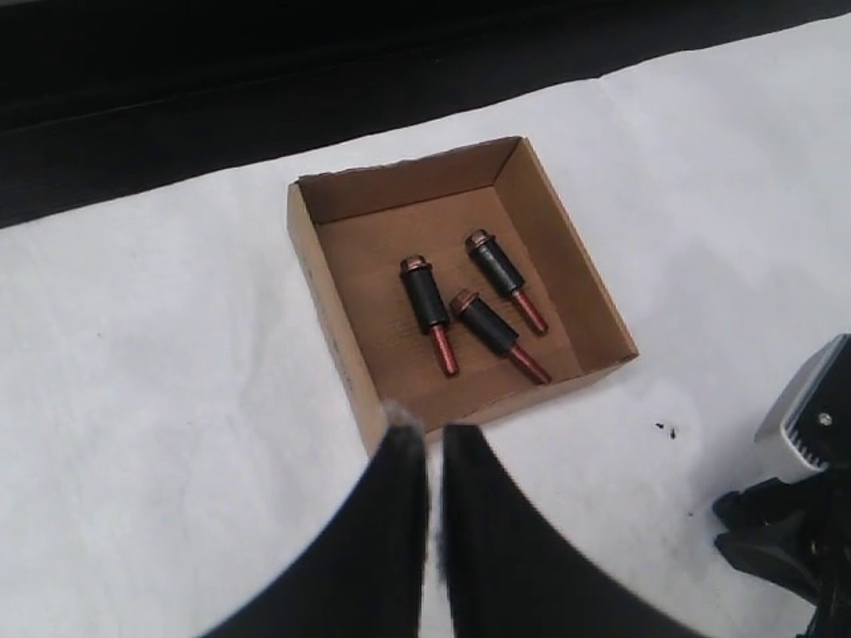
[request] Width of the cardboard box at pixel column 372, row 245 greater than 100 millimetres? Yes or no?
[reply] Yes
